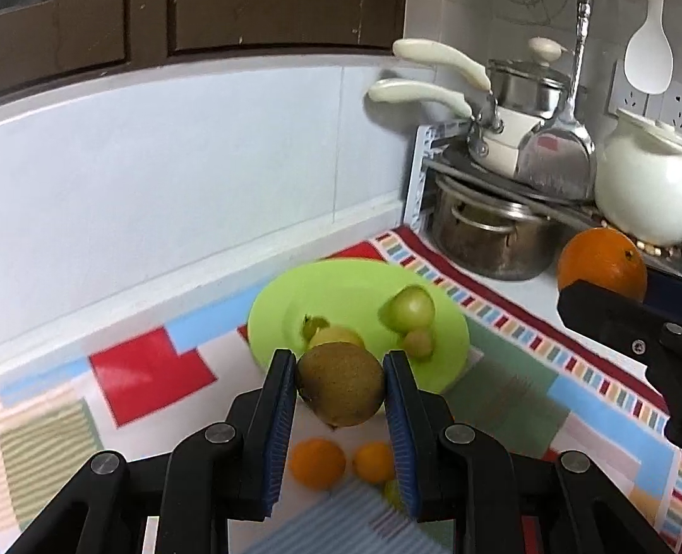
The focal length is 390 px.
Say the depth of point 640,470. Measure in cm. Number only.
25.1

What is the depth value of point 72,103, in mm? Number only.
222

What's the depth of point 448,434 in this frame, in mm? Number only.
78

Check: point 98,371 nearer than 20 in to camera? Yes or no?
Yes

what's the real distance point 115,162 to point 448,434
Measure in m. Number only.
0.315

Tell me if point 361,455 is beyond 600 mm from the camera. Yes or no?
No

